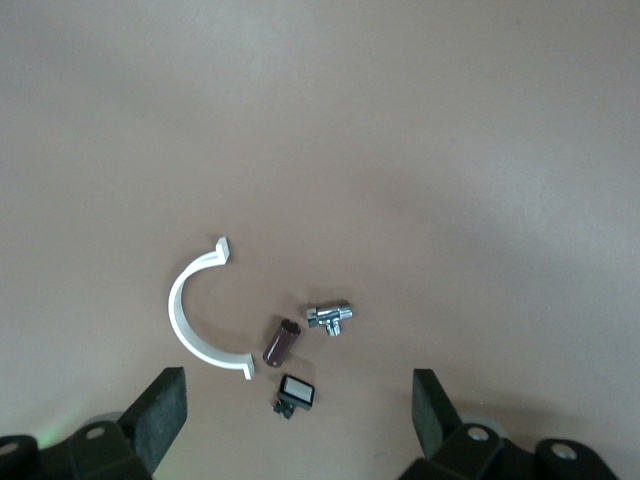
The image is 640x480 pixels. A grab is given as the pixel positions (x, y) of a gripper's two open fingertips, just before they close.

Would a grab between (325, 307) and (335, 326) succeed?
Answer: No

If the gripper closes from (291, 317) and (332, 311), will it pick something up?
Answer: No

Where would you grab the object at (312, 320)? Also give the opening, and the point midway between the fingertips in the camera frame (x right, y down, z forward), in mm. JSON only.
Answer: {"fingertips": [[328, 298], [332, 337]], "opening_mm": 59, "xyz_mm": [10, 98, 514]}

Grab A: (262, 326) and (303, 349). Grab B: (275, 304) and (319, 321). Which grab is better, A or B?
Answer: A

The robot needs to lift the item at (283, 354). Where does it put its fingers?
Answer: [[265, 332], [297, 347]]

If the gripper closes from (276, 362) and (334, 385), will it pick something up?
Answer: No

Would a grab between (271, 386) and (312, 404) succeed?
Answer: Yes

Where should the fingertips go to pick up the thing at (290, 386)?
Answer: [[265, 380], [321, 405]]

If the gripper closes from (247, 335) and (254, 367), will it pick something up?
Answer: No

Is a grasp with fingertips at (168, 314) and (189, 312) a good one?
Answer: Yes

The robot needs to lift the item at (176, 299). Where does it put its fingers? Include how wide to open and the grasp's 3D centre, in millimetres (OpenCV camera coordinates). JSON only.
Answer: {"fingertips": [[167, 319], [194, 314]], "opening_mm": 40, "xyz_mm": [-193, 98, 523]}

